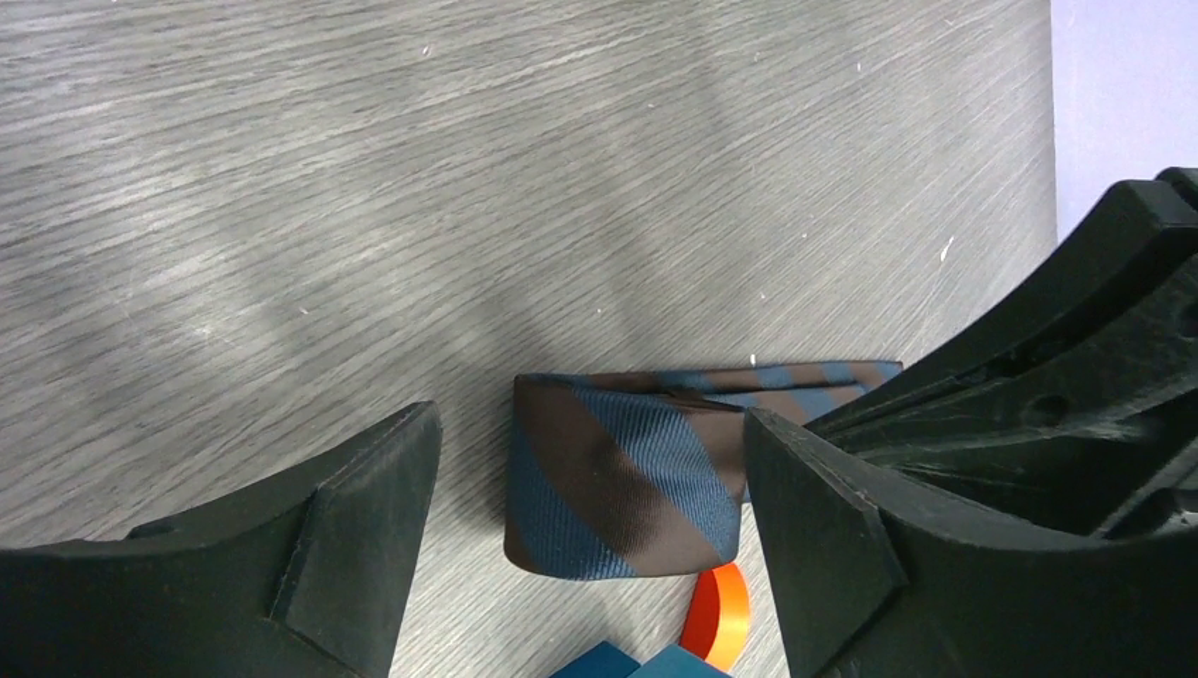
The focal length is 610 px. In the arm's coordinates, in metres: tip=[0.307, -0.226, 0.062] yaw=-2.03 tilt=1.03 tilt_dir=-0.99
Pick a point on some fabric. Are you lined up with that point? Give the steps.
Fabric: at (626, 462)
Where the gripper would land if lowered straight down: (537, 406)
Gap right in the picture ≈ 0.016 m
Gap up in the picture ≈ -0.013 m
Picture right, in the arm's axes = (cos(yaw), sin(yaw)) = (cos(-2.03), sin(-2.03)) = (-0.443, -0.896)
Picture up, in the arm's axes = (-sin(yaw), cos(yaw)) = (0.896, -0.443)
Move = gap right · picture right + gap up · picture up = 0.016 · (-0.443, -0.896) + (-0.013) · (0.896, -0.443) = (-0.019, -0.009) m
Goal = tip + move = (0.307, -0.226) + (-0.019, -0.009) = (0.288, -0.235) m
Length of the move = √((-0.019)² + (-0.009)²) = 0.021 m
Lined up (within 0.02 m)? 0.021 ≥ 0.02, so no
